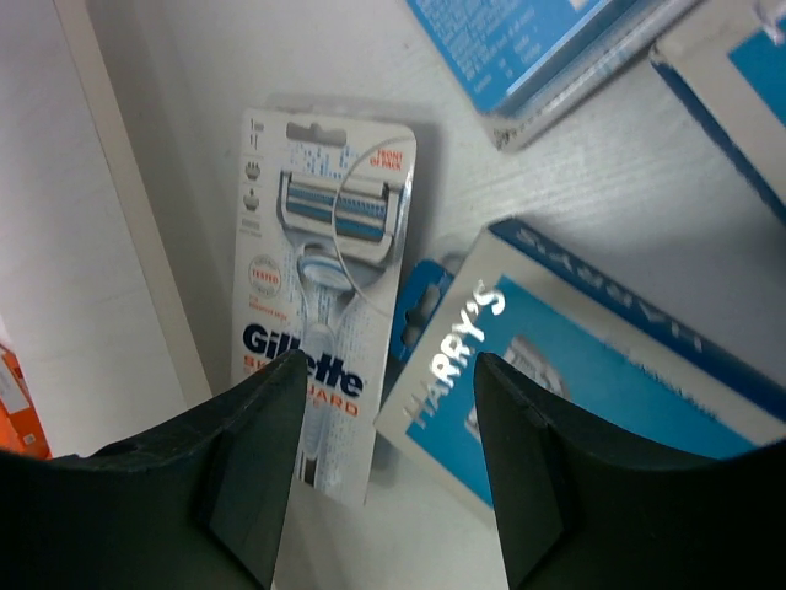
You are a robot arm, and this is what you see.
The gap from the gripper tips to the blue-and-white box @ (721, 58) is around 0.127 meters.
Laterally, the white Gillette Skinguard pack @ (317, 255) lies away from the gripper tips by 0.033 meters left.
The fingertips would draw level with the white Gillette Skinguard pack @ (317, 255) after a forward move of 0.087 meters.
